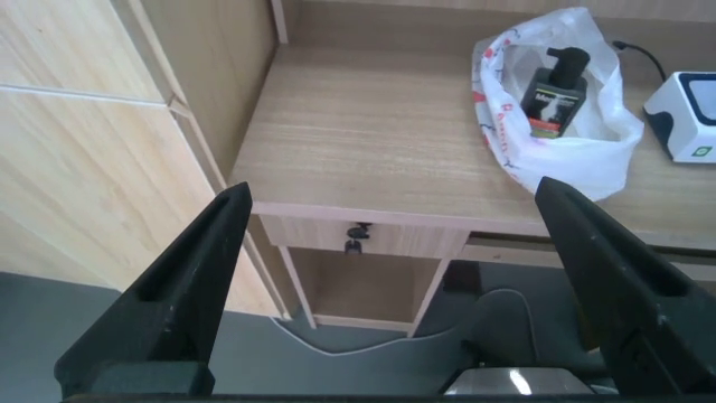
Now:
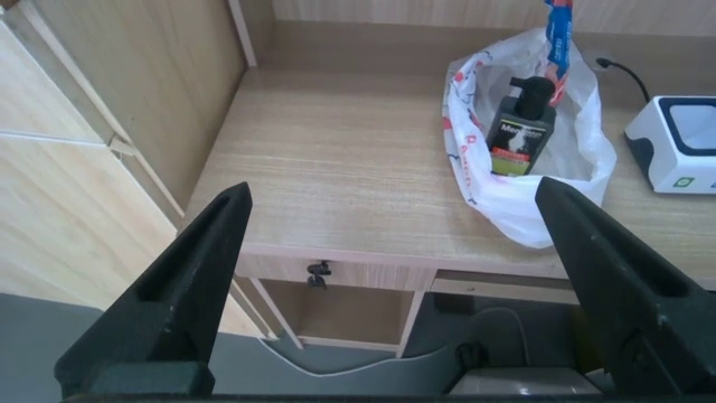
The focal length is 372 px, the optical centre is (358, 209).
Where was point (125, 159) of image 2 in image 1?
[181, 121]
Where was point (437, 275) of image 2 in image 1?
[469, 240]
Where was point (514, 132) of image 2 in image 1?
[547, 101]
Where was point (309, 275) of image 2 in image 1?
[347, 240]
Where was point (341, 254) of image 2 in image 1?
[380, 216]
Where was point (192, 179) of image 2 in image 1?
[232, 148]
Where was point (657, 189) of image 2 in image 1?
[676, 159]
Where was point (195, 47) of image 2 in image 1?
[238, 18]
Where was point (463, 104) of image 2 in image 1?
[495, 78]
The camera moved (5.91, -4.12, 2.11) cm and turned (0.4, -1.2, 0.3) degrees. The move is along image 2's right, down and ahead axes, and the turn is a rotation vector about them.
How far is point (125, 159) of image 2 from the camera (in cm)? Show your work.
In image 1: (181, 121)
Lens distortion: small
Without the rotation = (181, 121) rotated by (-0.4, 1.2, -0.3) degrees = (190, 125)
Parallax in x = 190 - 125 = 65 px
Pixels from centre = 190 - 358 = -168 px
Depth = (focal length * move right - pixels from centre * move ahead) / parallax = (372 * 5.91 - (-168) * 2.11) / 65 = (2198.52 - (-354.48)) / 65 = 2553 / 65 = 39.3 cm
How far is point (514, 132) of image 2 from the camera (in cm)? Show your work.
In image 1: (547, 101)
Lens distortion: small
Without the rotation = (547, 101) rotated by (-0.4, 1.2, -0.3) degrees = (556, 102)
Parallax in x = 556 - 514 = 42 px
Pixels from centre = 556 - 358 = 198 px
Depth = (focal length * move right - pixels from centre * move ahead) / parallax = (372 * 5.91 - 198 * 2.11) / 42 = (2198.52 - 417.78) / 42 = 1780.74 / 42 = 42.4 cm
